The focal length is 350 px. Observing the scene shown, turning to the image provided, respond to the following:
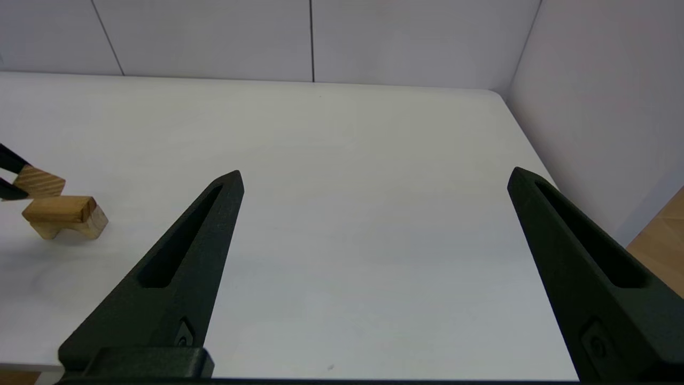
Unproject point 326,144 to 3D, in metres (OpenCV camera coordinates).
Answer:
(-0.025, -0.078, 0.538)

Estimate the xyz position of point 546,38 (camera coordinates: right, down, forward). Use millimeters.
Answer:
(344, -263, 575)

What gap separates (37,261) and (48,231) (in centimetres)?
3.3

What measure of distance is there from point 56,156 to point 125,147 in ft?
0.302

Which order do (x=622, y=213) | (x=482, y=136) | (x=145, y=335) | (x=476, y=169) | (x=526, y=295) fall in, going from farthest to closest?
(x=482, y=136)
(x=476, y=169)
(x=622, y=213)
(x=526, y=295)
(x=145, y=335)

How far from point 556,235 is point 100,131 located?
0.653 m

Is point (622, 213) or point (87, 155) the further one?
point (87, 155)

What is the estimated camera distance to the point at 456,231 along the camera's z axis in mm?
408

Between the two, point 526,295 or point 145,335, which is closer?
point 145,335

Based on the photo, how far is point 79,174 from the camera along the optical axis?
468mm

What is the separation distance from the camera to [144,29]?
639 mm

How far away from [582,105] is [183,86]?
2.263ft

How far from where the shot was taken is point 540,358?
297 millimetres

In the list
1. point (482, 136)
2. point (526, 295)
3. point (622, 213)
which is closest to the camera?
point (526, 295)

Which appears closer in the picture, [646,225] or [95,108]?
[646,225]

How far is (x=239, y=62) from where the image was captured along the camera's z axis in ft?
2.230

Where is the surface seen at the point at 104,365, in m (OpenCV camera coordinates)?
(-0.040, 0.029, 0.058)

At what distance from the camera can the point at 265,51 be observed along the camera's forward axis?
663mm

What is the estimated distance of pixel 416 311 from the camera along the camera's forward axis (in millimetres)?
328

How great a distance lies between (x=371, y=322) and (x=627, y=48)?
0.437 meters

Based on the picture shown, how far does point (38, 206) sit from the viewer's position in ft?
1.193

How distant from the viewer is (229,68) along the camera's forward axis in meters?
0.689

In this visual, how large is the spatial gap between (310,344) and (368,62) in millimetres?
545
